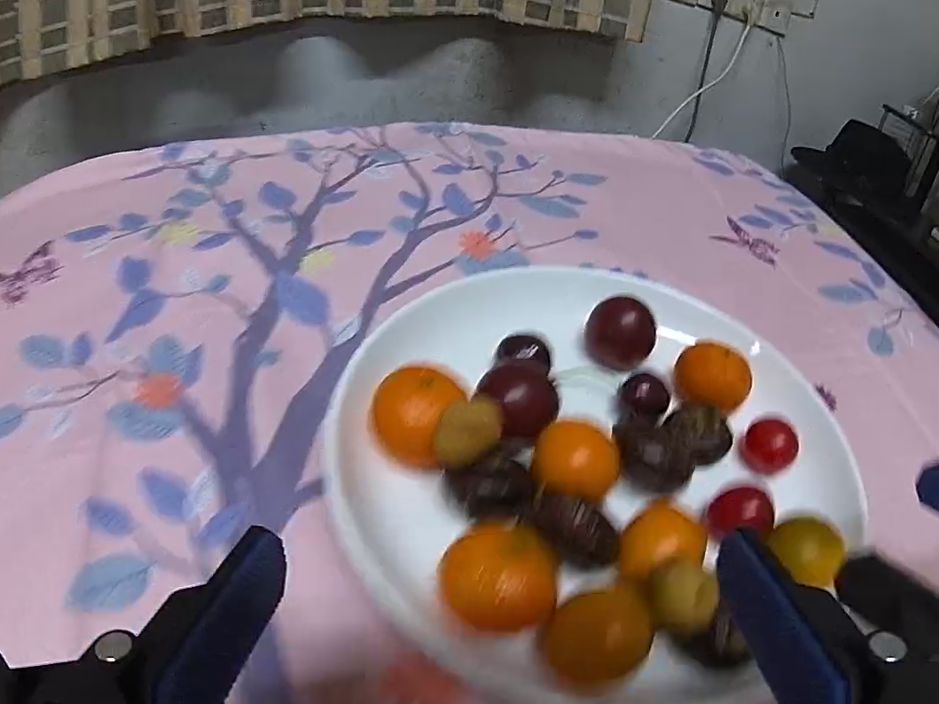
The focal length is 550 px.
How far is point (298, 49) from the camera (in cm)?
73.5
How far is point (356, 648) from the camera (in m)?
0.18
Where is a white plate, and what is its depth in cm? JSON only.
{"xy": [396, 518], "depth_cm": 21.3}
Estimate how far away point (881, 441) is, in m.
0.29
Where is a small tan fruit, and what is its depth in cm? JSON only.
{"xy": [470, 429], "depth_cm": 21.1}
